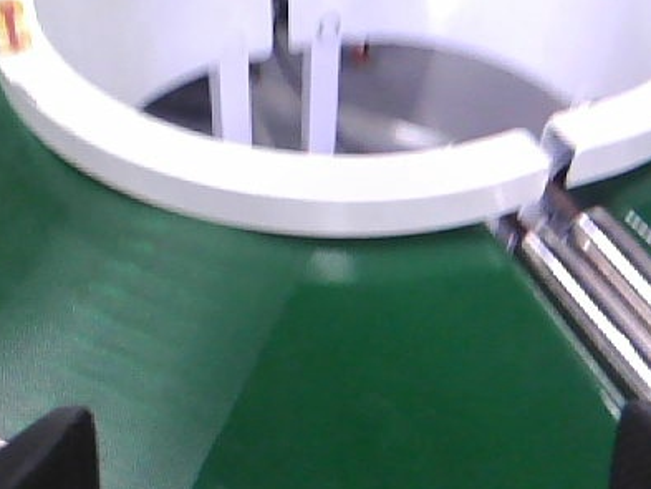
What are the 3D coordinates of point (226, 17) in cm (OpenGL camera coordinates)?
(-11.4, 26.1, -95.5)

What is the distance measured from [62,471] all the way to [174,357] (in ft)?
1.19

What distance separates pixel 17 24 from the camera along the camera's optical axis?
2.060ft

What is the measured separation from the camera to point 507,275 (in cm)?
51.3

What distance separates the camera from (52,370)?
456mm

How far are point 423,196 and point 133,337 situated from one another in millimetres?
193

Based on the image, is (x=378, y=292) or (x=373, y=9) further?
(x=373, y=9)

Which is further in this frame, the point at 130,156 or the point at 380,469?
the point at 130,156

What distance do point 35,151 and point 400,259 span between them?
10.56 inches

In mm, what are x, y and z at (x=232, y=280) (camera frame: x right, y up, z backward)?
(-57, -23, -503)

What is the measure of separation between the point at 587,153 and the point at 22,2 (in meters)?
0.44

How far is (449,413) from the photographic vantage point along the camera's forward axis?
441 millimetres

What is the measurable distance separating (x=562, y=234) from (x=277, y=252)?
19.2 cm

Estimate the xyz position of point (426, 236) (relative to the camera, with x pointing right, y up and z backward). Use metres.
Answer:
(0.066, 0.005, -0.535)

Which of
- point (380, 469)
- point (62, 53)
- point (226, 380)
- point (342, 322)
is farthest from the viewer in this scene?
point (62, 53)

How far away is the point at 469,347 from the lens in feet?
1.55

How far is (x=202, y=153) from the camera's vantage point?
528 mm

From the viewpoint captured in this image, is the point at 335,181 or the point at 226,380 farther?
the point at 335,181

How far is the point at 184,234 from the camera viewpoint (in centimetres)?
52.9

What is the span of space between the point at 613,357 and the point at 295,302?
7.50 inches

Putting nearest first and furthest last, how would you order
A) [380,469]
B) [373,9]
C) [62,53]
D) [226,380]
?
[380,469] → [226,380] → [62,53] → [373,9]

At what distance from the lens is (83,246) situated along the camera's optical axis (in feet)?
1.71

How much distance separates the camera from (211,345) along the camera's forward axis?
1.541ft
